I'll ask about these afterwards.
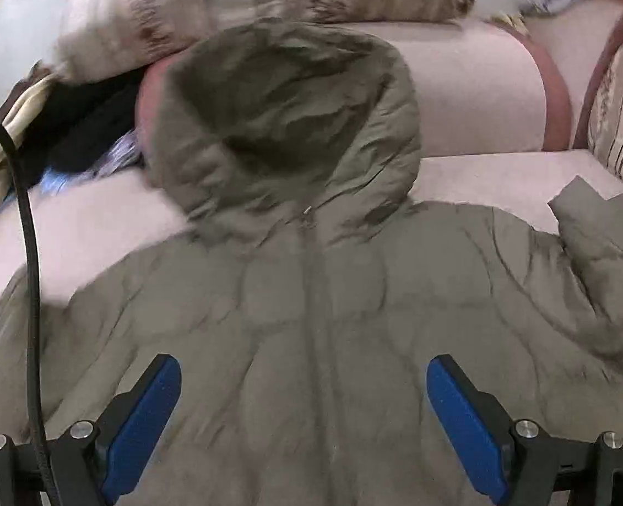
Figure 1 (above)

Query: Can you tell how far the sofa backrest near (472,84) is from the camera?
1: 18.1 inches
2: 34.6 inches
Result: 1
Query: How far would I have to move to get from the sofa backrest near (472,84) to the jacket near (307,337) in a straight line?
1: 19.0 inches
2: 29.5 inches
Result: 1
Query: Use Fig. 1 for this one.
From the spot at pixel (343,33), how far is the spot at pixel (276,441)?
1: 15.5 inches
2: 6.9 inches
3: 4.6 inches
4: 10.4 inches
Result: 1
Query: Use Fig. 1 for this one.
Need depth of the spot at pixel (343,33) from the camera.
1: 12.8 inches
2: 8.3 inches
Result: 1
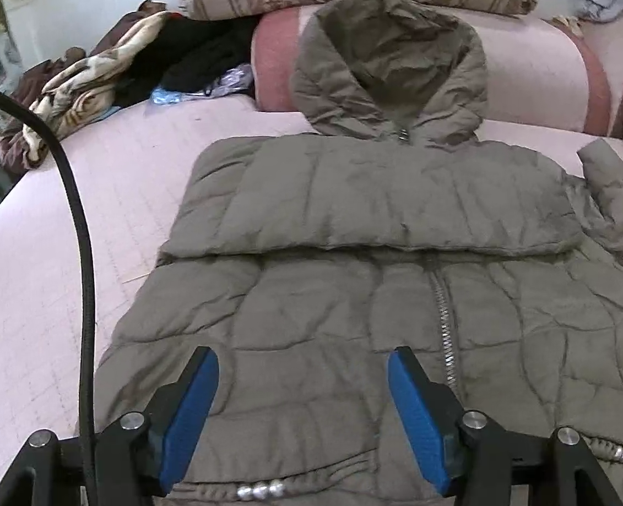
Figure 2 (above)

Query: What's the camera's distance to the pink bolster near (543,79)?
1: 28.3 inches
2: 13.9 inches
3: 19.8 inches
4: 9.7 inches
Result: 3
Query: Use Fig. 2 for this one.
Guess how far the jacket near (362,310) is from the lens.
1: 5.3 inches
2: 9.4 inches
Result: 2
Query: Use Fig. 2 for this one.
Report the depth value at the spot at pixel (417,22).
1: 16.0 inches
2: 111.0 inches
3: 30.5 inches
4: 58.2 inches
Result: 1
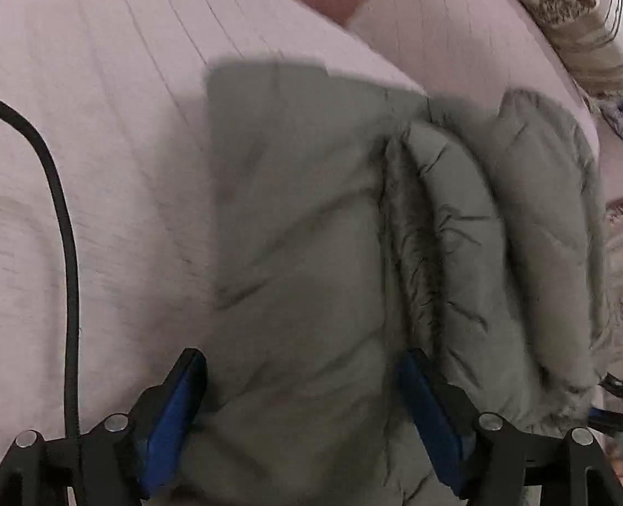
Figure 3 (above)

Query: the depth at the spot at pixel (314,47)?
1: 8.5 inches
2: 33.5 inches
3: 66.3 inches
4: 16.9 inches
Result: 1
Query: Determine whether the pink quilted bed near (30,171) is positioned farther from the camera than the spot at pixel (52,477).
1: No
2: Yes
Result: 2
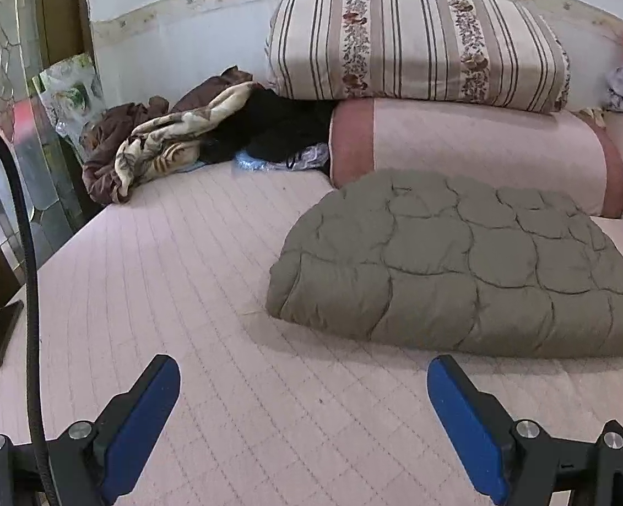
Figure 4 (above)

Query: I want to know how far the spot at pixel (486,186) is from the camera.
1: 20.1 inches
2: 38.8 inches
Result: 1
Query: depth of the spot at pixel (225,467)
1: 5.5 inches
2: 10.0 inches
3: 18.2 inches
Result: 2
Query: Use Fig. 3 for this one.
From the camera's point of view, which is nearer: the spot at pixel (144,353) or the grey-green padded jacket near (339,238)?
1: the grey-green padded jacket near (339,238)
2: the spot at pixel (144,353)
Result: 2
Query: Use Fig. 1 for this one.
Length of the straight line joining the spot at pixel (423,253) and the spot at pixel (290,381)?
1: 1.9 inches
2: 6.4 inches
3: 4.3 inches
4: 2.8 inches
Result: 2
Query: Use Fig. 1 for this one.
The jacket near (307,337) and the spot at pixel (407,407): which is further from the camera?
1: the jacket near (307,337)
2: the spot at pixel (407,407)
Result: 1
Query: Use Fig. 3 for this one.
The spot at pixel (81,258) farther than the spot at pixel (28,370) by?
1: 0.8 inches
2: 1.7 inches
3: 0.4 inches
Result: 1
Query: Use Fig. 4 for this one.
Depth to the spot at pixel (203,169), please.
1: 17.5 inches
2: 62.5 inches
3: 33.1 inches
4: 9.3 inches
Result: 3
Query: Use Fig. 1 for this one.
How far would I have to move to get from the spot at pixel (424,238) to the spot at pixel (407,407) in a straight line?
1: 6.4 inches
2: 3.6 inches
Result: 1
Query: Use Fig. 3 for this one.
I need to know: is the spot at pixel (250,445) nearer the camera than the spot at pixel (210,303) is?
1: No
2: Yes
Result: 2
